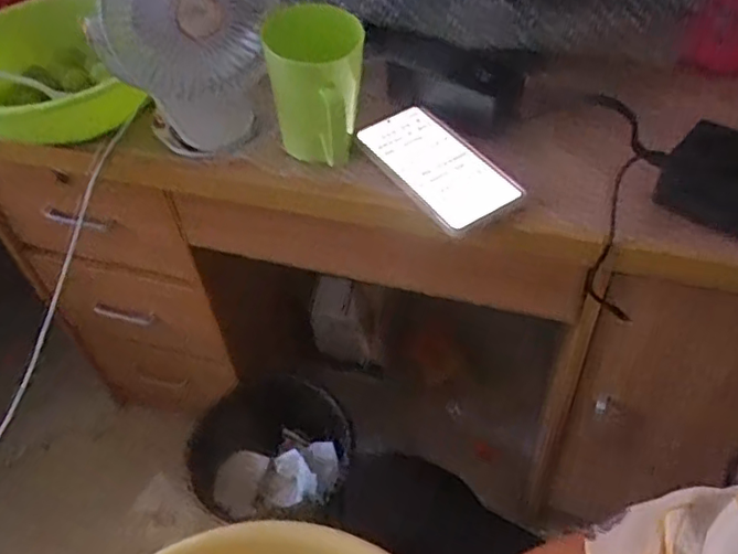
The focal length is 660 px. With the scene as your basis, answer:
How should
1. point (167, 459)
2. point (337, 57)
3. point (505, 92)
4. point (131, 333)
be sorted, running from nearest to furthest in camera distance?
point (337, 57), point (505, 92), point (131, 333), point (167, 459)

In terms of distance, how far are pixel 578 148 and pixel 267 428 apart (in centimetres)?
69.8

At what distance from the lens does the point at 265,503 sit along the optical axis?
102.1 cm

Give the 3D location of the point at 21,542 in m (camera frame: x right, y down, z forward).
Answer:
(-0.579, 0.442, 1.112)

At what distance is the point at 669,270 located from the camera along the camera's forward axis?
52.9 cm

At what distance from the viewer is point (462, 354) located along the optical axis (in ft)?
3.92

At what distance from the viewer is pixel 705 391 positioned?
0.68 meters

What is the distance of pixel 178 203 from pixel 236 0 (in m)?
0.25

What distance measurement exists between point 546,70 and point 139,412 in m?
0.98

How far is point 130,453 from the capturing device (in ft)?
4.11

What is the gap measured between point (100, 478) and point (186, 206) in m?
0.71

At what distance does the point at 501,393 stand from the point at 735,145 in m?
0.79

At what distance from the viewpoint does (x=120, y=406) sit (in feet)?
4.10

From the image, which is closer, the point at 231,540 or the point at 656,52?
the point at 231,540

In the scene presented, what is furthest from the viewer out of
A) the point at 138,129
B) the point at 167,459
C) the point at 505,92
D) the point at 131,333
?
the point at 167,459

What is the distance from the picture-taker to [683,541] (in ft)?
1.25

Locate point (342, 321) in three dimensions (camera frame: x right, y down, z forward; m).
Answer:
(-0.047, 0.080, 1.184)

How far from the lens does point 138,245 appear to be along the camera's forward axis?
0.87 meters

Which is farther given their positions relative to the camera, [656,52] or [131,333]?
[131,333]

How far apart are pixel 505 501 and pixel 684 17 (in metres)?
0.98

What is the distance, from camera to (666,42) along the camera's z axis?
0.63 m

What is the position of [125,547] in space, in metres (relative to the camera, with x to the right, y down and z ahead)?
(-0.435, 0.483, 1.190)

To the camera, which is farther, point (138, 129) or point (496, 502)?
point (496, 502)
